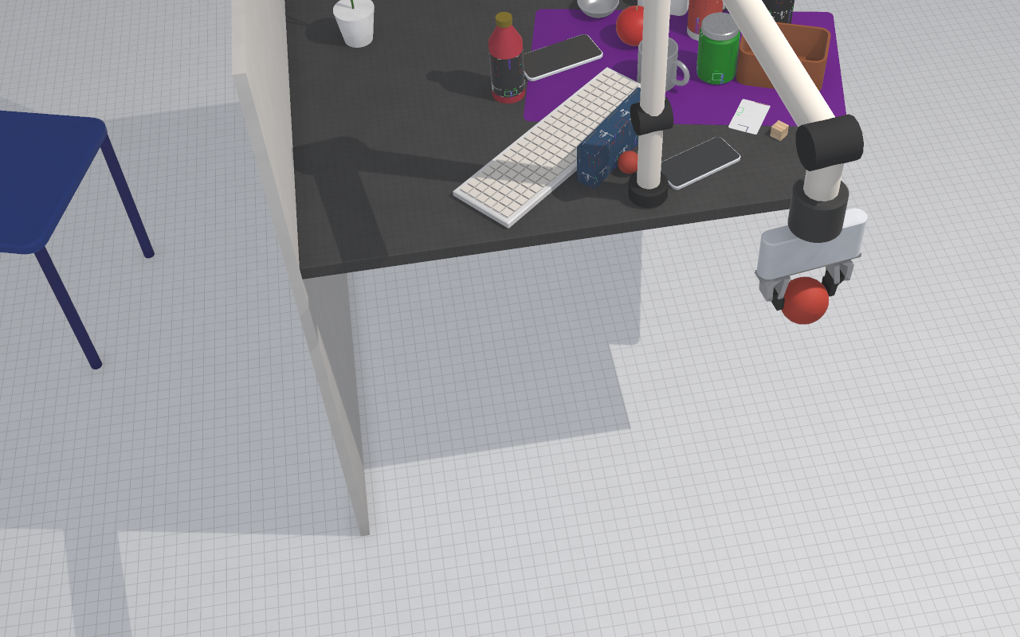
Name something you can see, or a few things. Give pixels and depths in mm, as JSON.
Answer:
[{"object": "keyboard", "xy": [543, 152], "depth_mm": 2232}, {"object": "box", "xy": [607, 144], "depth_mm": 2147}]

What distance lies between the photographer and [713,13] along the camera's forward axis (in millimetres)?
2389

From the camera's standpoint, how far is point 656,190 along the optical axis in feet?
6.98

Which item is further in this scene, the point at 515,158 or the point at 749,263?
the point at 749,263

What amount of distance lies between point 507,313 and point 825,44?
3.697ft

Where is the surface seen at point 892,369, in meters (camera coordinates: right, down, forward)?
(0.918, 0.121, 2.980)

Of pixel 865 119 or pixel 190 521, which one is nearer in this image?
pixel 190 521

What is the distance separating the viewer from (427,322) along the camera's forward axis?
123.88 inches

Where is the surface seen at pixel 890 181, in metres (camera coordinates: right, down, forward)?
(1.036, -0.372, 3.387)

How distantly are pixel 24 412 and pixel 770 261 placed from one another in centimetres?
216.9

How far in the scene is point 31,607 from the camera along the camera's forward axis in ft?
8.81

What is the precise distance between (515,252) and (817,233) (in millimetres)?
1876

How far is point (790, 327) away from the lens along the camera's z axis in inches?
121.17

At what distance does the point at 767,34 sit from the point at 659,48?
0.45 meters

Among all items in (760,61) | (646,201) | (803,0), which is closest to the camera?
(760,61)

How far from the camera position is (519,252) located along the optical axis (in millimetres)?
3288

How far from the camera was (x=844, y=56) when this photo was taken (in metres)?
3.74

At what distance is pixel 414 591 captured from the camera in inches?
104.91
